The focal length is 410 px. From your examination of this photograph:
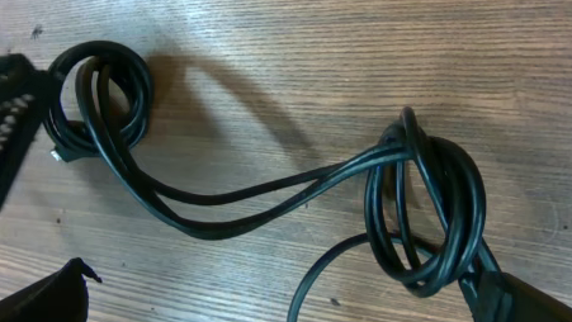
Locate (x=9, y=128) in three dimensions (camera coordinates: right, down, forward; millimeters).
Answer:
(-147, -17, 216)

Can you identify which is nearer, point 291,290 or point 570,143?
point 570,143

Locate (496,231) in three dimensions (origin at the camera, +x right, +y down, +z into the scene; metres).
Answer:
(0.113, 0.038, 0.222)

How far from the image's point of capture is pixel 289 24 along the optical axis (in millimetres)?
235

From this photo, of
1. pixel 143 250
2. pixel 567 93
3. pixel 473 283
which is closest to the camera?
pixel 473 283

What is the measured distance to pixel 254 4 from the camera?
23.9cm

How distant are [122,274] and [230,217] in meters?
0.113

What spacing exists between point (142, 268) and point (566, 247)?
276 mm

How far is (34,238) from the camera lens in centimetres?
35.1

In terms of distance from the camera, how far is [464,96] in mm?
212

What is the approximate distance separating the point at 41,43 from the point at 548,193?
34.7 cm

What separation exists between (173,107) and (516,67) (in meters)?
0.204

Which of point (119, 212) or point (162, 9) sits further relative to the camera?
point (119, 212)

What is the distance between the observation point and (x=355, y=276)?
0.841 feet

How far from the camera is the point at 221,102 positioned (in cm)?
26.1

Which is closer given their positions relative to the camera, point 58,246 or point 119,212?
point 119,212

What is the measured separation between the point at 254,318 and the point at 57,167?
7.55 inches

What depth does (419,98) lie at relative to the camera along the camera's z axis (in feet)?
0.721

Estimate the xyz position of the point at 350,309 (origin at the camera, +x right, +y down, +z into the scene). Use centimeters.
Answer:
(4.1, 9.3, 26.3)

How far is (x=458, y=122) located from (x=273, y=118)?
0.346 ft

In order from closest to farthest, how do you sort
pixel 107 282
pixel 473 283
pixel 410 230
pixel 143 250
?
pixel 473 283, pixel 410 230, pixel 143 250, pixel 107 282

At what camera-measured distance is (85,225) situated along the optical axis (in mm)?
326

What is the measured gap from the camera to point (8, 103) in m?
0.217
